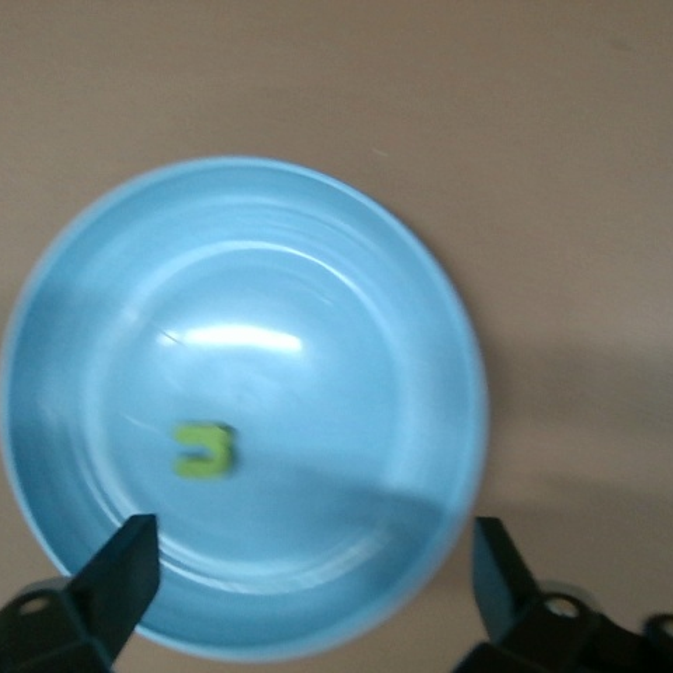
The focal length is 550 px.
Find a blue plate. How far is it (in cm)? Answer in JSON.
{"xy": [240, 356], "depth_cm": 23.3}
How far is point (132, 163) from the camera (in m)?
0.24
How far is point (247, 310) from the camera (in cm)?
23.3
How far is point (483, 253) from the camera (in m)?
0.22
